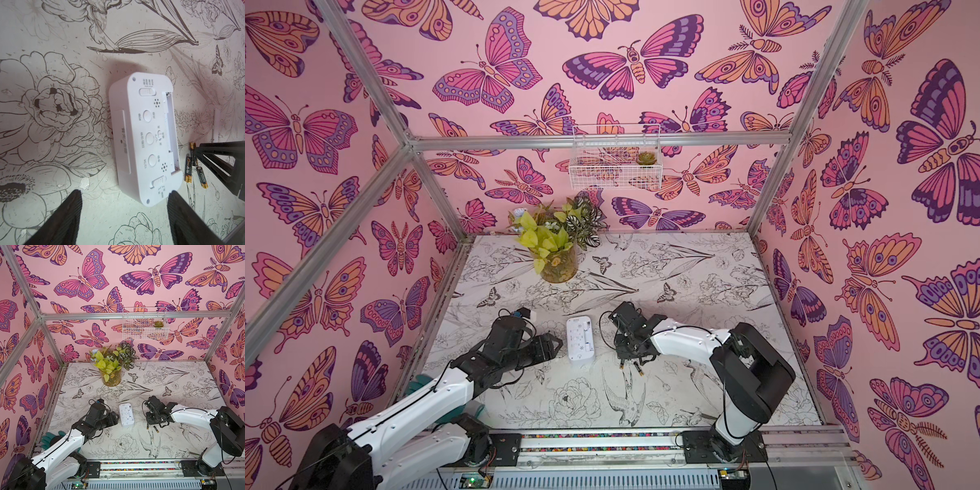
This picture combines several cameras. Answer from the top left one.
The lateral and vertical move bringing the gripper in line with the alarm located at (148, 138) is 1in right and 0in up.
The distance between the lens and the alarm located at (148, 138) is 6in.
